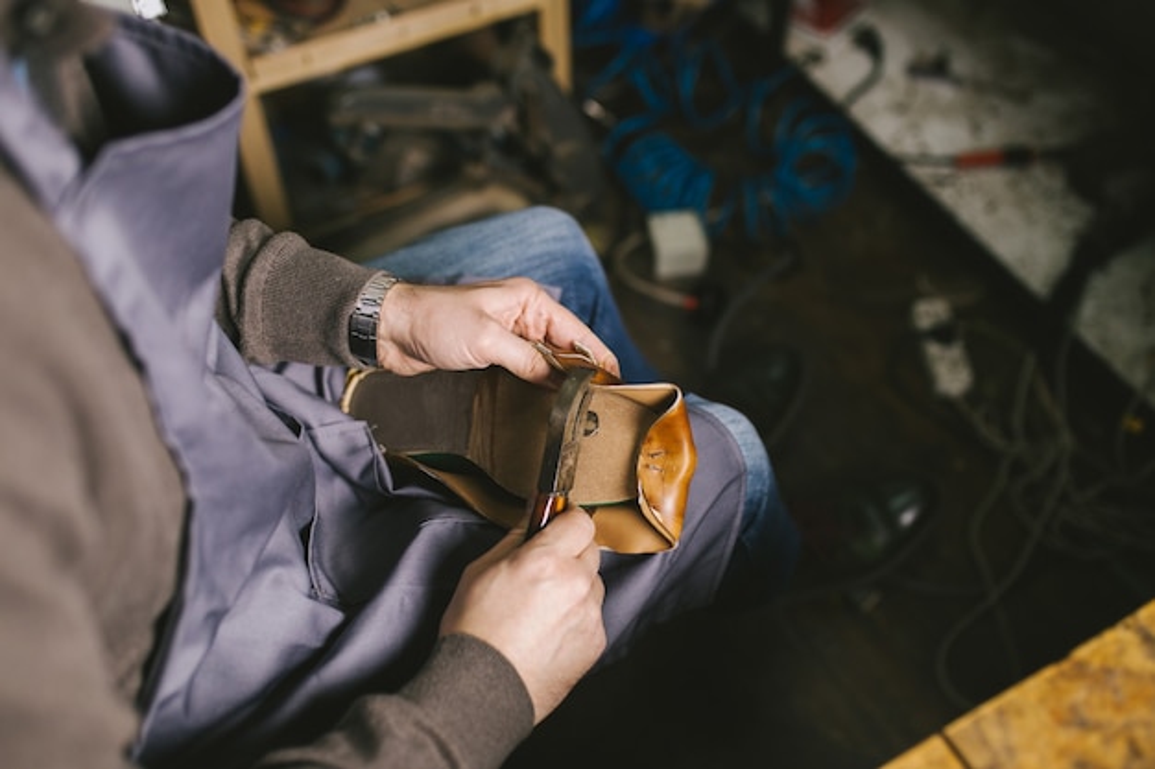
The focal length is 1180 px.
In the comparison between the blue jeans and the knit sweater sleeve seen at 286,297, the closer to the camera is the knit sweater sleeve.
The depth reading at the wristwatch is 0.812 metres.
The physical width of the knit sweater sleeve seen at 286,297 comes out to 0.118 metres.
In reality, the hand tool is 0.021 metres wide.
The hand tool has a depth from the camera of 0.757 metres.
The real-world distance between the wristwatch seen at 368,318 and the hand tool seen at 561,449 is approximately 0.169 metres.
